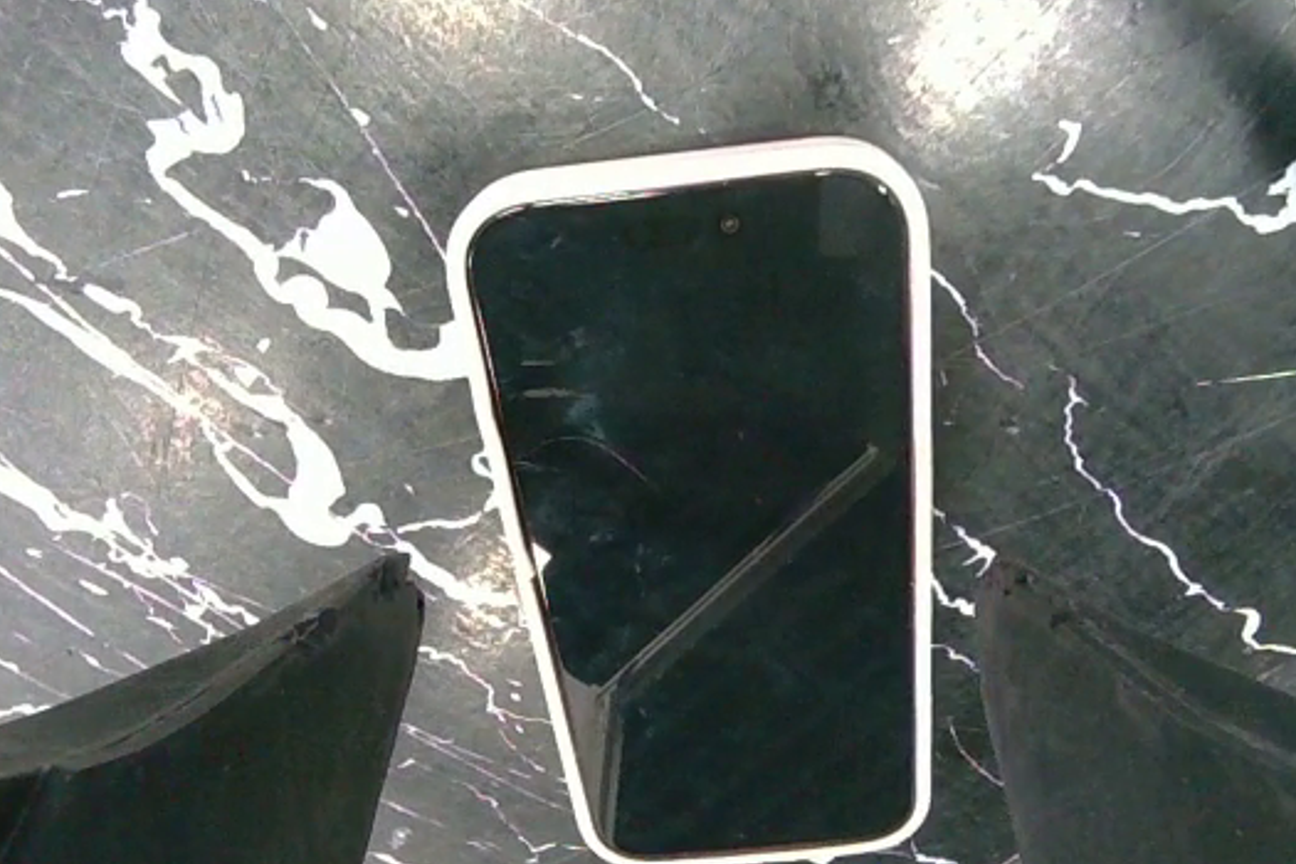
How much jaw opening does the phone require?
I'd say 7.5 centimetres.
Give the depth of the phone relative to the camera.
Estimated at 15.5 centimetres.
